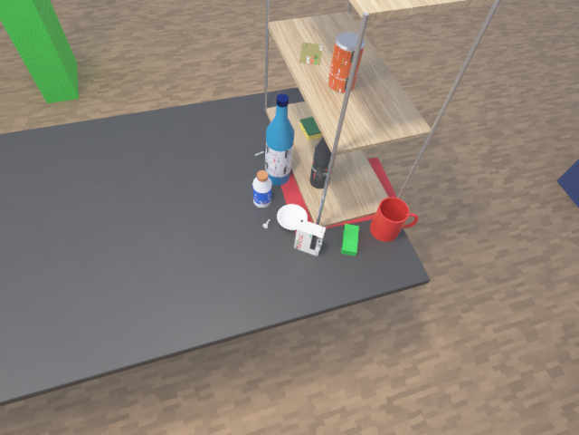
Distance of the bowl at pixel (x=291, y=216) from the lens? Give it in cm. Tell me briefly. 115.7 cm, roughly.
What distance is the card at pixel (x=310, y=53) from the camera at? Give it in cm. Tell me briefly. Estimated at 105.2 cm.
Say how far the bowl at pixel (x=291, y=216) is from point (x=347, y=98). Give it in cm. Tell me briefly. Approximately 47.6 cm.
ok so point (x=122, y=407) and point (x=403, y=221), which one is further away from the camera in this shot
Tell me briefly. Farther: point (x=122, y=407)
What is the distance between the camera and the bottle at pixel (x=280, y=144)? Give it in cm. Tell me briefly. 107.0 cm, roughly.
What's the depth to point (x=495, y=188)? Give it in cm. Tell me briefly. Its depth is about 217.5 cm.
